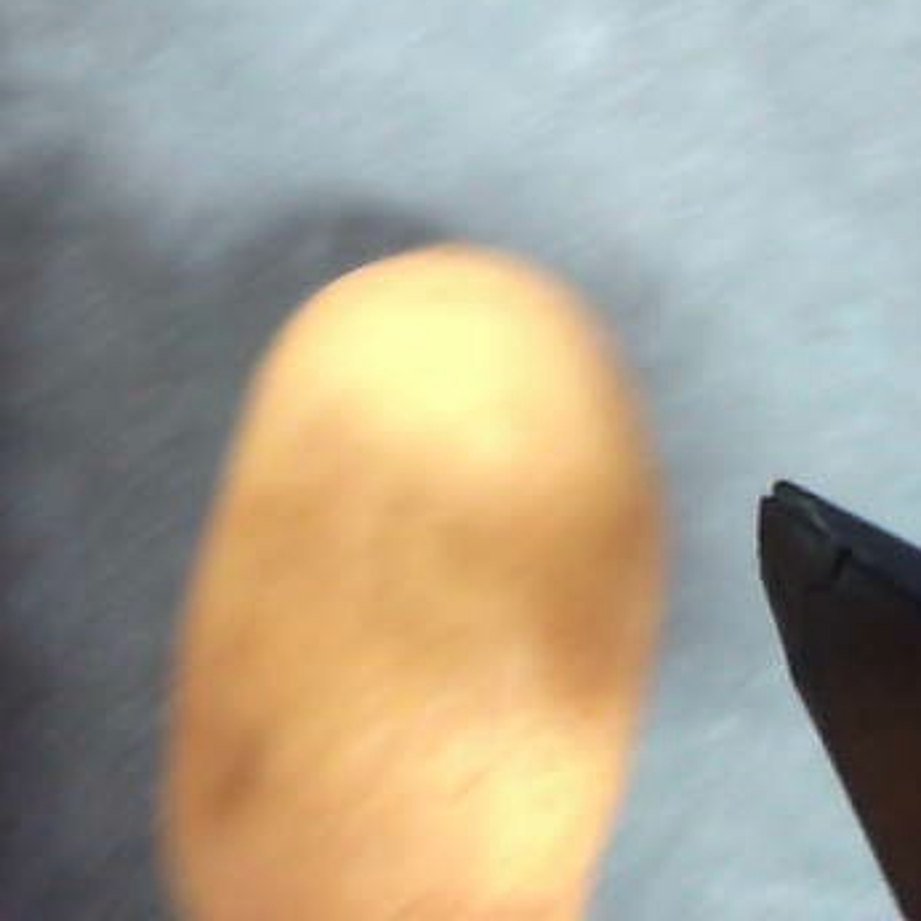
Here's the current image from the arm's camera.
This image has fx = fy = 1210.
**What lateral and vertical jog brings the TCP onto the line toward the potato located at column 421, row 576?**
right by 0.7 centimeters; down by 1.0 centimeters

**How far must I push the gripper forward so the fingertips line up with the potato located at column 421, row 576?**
0.5 centimeters

